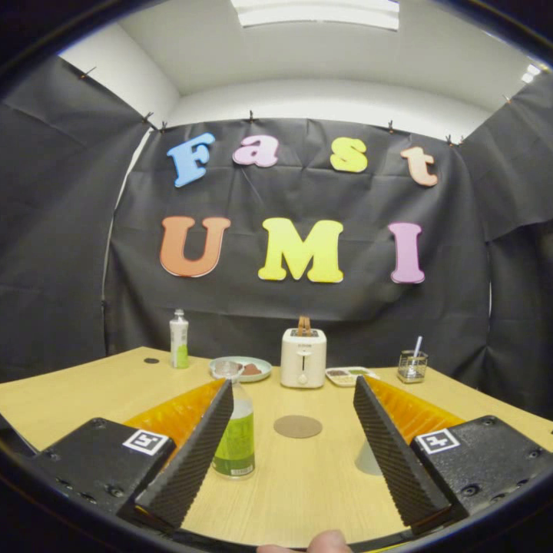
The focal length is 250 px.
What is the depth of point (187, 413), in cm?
9.3
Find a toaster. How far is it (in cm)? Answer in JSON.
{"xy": [305, 344], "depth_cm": 61.3}
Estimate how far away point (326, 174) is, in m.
0.987
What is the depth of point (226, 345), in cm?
89.4
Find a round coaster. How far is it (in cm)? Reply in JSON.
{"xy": [294, 425], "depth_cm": 39.4}
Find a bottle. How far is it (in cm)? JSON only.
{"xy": [178, 323], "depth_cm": 68.5}
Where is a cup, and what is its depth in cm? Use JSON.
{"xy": [410, 362], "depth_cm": 66.7}
